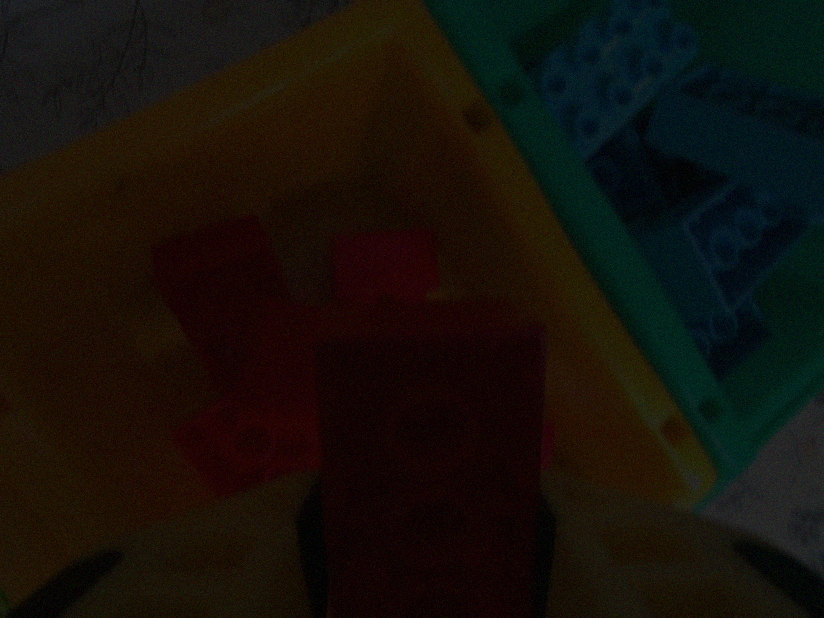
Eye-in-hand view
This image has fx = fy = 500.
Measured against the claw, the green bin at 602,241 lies right.
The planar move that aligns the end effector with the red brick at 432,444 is 0 mm right and 23 mm up.
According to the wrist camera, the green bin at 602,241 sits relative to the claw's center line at 35 mm up.
